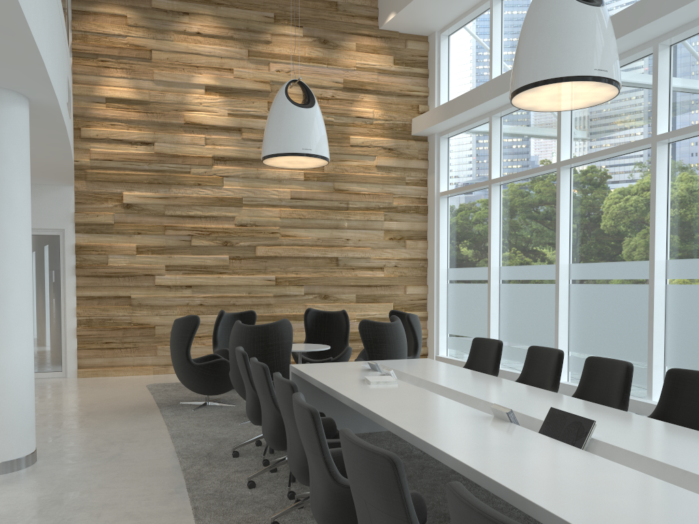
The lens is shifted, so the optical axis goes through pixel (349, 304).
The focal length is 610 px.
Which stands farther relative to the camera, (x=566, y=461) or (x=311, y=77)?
(x=311, y=77)

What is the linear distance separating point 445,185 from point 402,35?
2899 millimetres

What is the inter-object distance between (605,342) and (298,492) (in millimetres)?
5057

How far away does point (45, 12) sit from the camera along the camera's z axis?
173 inches

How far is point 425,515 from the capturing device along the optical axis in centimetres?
267

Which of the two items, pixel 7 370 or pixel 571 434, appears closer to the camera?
pixel 571 434

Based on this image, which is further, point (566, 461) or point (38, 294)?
point (38, 294)

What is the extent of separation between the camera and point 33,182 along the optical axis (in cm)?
942

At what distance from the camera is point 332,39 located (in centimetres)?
1082

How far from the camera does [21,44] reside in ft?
12.9

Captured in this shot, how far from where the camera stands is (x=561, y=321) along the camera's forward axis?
838 cm

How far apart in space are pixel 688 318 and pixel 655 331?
0.38m

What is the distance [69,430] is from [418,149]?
7763 mm

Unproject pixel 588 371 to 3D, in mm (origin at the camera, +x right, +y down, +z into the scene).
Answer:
(1853, 525, 4703)

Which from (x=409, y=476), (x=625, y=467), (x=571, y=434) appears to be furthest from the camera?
(x=409, y=476)

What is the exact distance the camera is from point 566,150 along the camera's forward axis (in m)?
8.31

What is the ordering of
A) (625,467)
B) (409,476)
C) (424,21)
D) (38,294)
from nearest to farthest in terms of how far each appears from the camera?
(625,467) < (409,476) < (38,294) < (424,21)

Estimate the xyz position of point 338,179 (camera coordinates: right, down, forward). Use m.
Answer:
(-0.20, -2.25, 10.89)

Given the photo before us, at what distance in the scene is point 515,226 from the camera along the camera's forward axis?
9.47 metres

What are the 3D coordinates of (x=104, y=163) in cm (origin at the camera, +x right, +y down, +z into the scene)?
(-396, -227, 979)

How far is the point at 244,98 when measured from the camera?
10411 mm

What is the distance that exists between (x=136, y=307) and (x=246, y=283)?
6.03ft

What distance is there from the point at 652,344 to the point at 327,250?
18.7 ft
